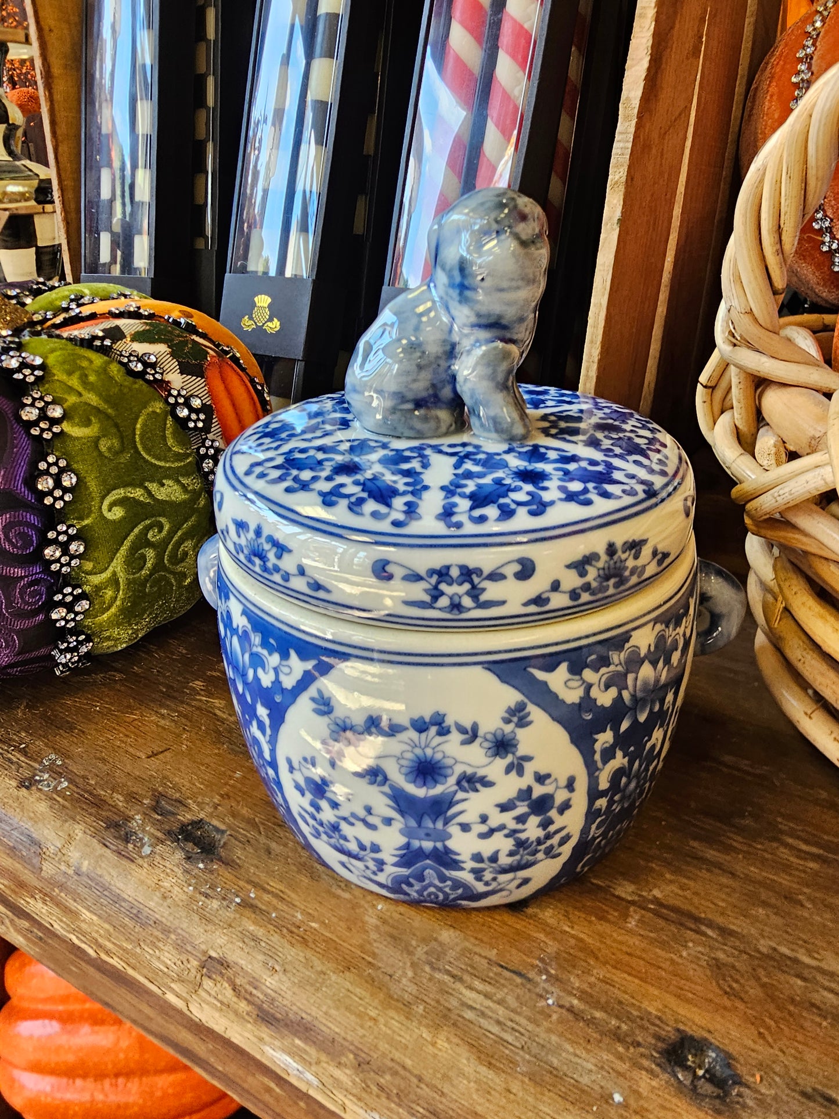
camera range to the blue and white ceramic jar seen at x=461, y=637 - 37.9 centimeters
depth of the ceramic foo dog figurine seen at x=458, y=328 - 41.9 centimeters
line length the ceramic foo dog figurine seen at x=458, y=328 to the point at x=608, y=338 - 20.1 centimeters
estimated 3D distance, the green velvet pumpkin seen at x=126, y=495 to the blue and white ceramic jar seen at x=461, y=637 - 24.5 centimeters
camera depth of the point at x=608, y=338 - 59.8 centimeters
farther object (the green velvet pumpkin seen at x=126, y=495 | the jar lid seen at x=454, y=513) - the green velvet pumpkin
the point at x=194, y=506 depth from viewpoint - 59.1 centimeters
the point at x=269, y=493 vs the point at x=706, y=824 farther - the point at x=706, y=824
